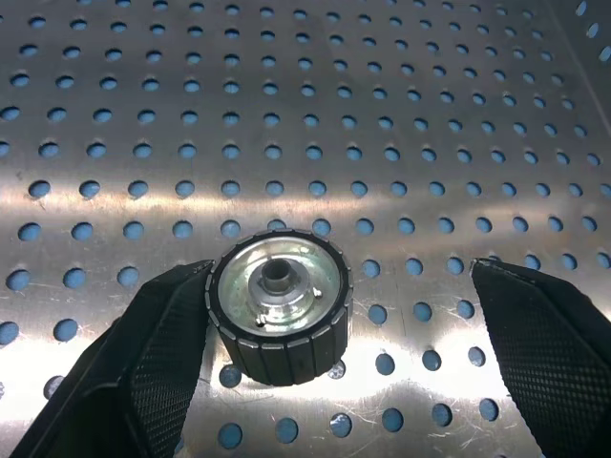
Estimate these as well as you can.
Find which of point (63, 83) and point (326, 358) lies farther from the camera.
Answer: That's point (63, 83).
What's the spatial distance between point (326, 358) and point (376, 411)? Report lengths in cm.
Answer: Just about 3.8 cm.
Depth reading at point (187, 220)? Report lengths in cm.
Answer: The camera is 14.1 cm from point (187, 220).
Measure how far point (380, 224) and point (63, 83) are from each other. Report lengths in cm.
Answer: Around 14.9 cm, point to point.
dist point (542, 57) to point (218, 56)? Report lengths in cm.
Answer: 18.4 cm or so.
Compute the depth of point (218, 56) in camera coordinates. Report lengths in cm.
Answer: The camera is 17.9 cm from point (218, 56).
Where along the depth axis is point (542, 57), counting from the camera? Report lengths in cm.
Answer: About 21.5 cm from the camera.
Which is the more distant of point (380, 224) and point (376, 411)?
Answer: Point (380, 224).
